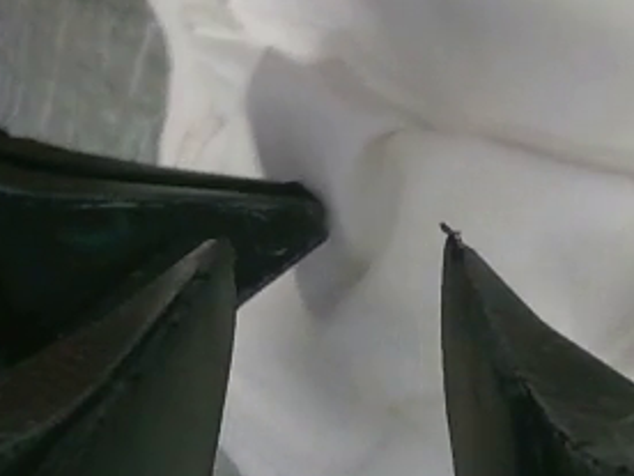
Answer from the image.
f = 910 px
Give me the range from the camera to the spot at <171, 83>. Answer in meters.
About 0.369 meters.
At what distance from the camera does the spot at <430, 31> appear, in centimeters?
About 22.7 centimeters.
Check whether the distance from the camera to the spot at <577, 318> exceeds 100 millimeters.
Yes.
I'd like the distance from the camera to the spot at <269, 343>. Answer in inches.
About 12.7 inches.
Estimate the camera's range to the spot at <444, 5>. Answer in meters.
About 0.222 meters.
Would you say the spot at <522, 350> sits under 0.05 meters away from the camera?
No.
